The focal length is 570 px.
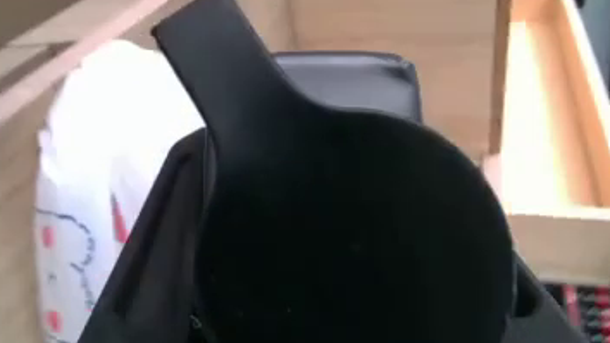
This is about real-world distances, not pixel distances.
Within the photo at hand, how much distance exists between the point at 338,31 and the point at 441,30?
120 millimetres

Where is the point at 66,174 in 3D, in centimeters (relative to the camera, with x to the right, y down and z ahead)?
(-11.3, 0.1, 25.4)

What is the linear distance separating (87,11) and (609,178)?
72.3 cm

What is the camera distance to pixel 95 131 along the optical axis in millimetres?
258

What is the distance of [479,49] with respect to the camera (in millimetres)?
668

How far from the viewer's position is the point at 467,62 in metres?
0.678

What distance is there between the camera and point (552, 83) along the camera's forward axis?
4.167ft

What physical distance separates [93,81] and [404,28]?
47.6cm

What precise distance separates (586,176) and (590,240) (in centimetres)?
22.6

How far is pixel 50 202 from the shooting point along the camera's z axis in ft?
0.873

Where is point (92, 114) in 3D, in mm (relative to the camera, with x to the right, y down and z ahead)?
(-102, -28, 261)

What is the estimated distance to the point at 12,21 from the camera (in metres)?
0.726

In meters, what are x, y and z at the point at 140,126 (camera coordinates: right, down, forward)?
(-0.079, -0.022, 0.262)

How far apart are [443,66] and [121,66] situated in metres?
0.490

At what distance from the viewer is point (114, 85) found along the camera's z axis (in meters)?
0.267

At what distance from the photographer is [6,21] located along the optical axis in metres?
0.729

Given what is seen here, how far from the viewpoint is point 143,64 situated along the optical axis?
0.908 feet
